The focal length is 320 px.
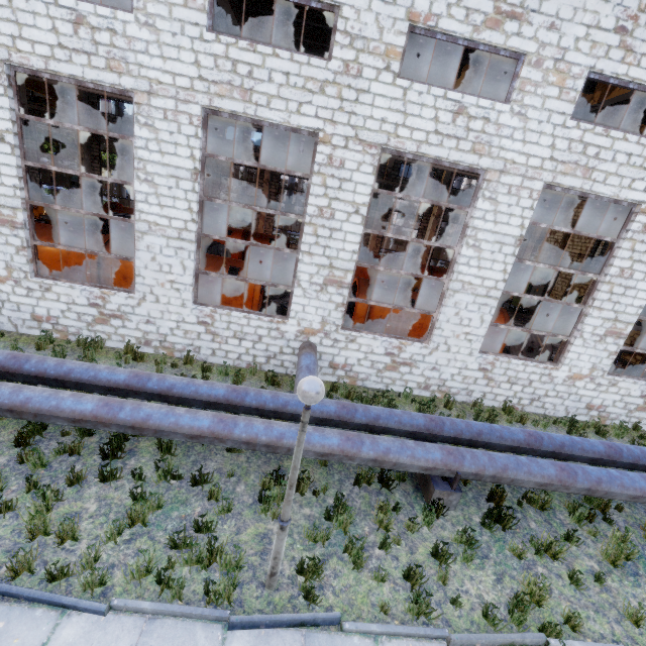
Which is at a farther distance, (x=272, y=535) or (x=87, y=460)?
(x=87, y=460)

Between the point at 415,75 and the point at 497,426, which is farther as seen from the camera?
the point at 415,75

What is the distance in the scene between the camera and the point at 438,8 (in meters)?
7.29

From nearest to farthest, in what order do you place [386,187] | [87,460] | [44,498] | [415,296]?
[44,498]
[87,460]
[415,296]
[386,187]

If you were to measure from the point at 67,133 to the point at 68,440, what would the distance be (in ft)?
173

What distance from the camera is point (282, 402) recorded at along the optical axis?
690 cm

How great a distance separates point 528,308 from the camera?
2580 centimetres

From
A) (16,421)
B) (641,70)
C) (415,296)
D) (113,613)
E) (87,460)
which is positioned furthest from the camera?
(415,296)

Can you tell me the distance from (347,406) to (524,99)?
8.59 m

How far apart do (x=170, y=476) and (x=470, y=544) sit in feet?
18.3

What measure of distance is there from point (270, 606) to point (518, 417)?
9.54 metres

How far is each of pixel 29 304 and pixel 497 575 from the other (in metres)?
13.1

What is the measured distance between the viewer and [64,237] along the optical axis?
11930 mm

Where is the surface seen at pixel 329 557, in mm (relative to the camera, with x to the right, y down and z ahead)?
(107, 3817, 5254)

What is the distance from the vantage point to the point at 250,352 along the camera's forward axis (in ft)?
33.3

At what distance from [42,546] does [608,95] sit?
19.1 metres

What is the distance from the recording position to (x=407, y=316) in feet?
42.4

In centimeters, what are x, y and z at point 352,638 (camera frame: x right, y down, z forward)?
(40, 422, 432)

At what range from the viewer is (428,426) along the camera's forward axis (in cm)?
716

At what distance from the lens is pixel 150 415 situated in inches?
227

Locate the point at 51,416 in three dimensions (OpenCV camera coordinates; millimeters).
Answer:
(-4680, 1612, 5578)

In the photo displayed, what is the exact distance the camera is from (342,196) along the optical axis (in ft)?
28.3

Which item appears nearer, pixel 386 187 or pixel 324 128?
pixel 324 128
